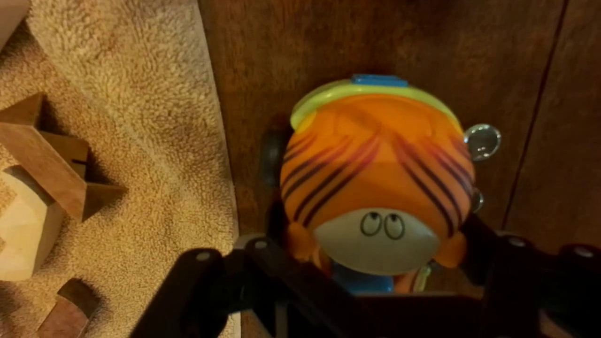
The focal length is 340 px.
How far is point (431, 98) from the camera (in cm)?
13.2
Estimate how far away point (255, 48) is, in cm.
16.3
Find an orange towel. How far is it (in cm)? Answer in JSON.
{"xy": [154, 154], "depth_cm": 17.7}
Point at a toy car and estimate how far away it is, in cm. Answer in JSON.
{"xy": [380, 173], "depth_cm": 11.9}
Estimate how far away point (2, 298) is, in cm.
22.9
